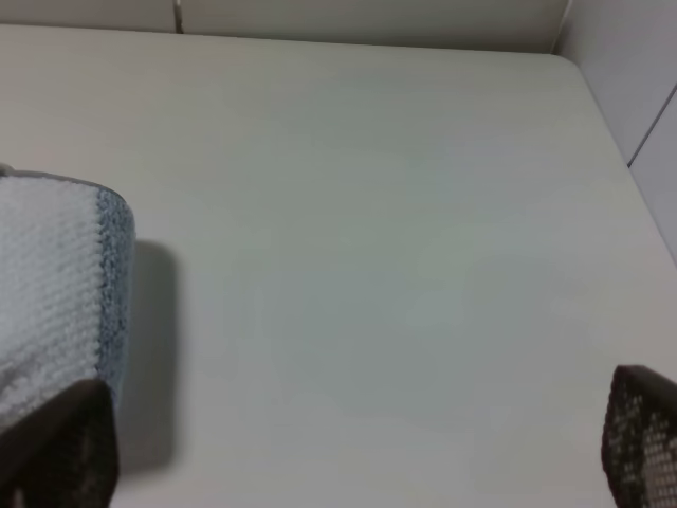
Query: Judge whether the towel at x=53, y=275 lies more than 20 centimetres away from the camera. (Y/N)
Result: Y
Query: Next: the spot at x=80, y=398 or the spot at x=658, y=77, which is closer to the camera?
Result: spot at x=80, y=398
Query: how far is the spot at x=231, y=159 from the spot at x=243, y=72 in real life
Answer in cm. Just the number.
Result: 12.7
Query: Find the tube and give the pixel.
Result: no tube in view
